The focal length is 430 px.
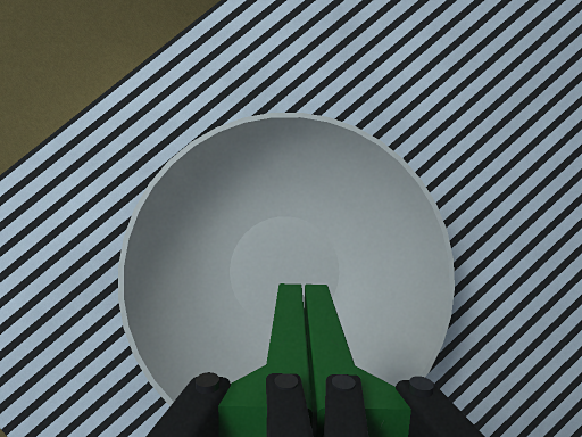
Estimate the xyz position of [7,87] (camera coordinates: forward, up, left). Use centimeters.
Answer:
(93.8, 28.8, 62.2)

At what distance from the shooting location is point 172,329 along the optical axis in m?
0.27

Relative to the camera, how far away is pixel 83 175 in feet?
1.00

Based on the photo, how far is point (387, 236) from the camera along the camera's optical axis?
29.0 centimetres

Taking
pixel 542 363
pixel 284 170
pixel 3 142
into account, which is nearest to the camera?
pixel 284 170

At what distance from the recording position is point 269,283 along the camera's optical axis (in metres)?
0.30

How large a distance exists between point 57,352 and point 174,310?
0.10 metres

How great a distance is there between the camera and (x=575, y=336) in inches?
12.64

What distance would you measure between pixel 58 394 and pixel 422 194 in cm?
27.7

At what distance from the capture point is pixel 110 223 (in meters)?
0.30

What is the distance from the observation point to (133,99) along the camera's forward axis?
0.31 meters

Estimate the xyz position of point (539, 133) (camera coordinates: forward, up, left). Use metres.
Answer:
(0.329, 0.065, -0.191)

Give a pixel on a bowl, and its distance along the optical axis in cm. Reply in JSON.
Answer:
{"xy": [276, 230], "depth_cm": 30.8}

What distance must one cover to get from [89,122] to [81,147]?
0.02 metres

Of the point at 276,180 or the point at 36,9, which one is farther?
the point at 36,9

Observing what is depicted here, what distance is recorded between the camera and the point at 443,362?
31.4cm

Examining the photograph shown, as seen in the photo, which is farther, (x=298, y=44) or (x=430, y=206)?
(x=298, y=44)

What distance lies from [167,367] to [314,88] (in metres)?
0.22
